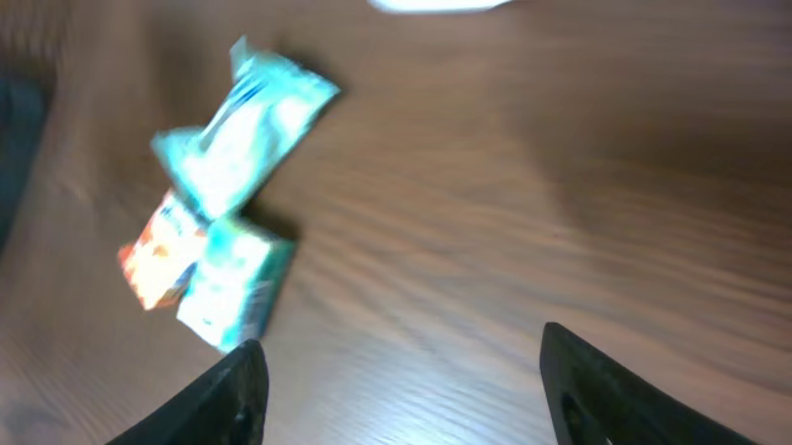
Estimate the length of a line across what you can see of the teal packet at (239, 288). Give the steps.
Physical size ≈ 5.3 cm
Opposite edges: (196, 272), (274, 302)
Size in the image = √((274 - 196)² + (302 - 272)²) = 84 px
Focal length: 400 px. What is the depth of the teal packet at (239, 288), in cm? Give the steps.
Distance from the camera = focal length × physical size / size in the image = 400 × 5.3 / 84 = 25.2 cm
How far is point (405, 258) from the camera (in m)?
0.234
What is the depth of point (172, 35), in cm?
34.9
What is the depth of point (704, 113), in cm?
18.3
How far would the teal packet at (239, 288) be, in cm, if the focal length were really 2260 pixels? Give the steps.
Distance from the camera = focal length × physical size / size in the image = 2260 × 5.3 / 84 = 142.6 cm
